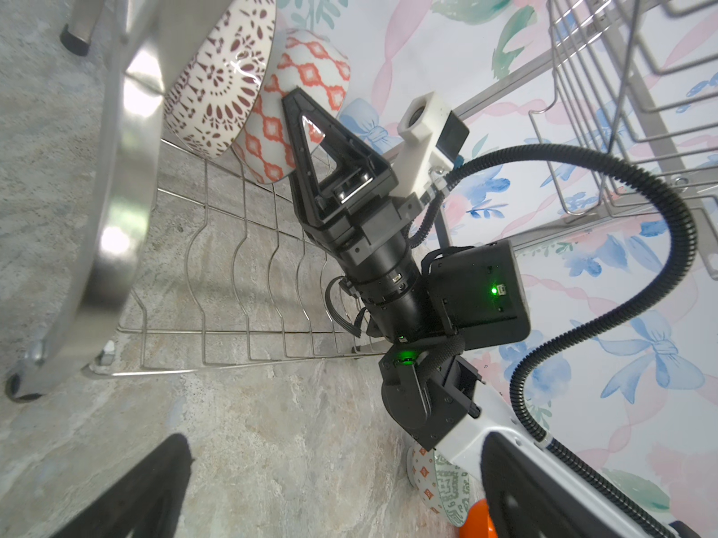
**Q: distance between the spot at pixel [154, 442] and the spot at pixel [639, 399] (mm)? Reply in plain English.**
The spot at pixel [154, 442] and the spot at pixel [639, 399] sit about 818 mm from each other.

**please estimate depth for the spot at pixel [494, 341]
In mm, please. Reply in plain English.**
The spot at pixel [494, 341] sits 232 mm from the camera.

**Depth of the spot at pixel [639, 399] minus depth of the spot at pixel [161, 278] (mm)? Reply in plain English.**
From the camera, the spot at pixel [639, 399] is more distant than the spot at pixel [161, 278] by 408 mm.

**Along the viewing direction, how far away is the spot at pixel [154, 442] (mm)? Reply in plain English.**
Relative to the camera, the spot at pixel [154, 442] sits at a depth of 184 mm.

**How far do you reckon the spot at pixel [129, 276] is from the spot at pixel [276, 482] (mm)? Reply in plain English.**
A string stretched from the spot at pixel [129, 276] to the spot at pixel [276, 482] would measure 237 mm.

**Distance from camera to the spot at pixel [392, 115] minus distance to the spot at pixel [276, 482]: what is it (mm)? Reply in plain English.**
The distance from the camera to the spot at pixel [392, 115] exceeds that to the spot at pixel [276, 482] by 223 mm.

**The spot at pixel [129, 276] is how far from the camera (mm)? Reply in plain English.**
Measured from the camera, the spot at pixel [129, 276] is 82 mm away.

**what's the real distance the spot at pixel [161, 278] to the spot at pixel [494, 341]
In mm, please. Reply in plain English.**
The distance of the spot at pixel [161, 278] from the spot at pixel [494, 341] is about 254 mm.

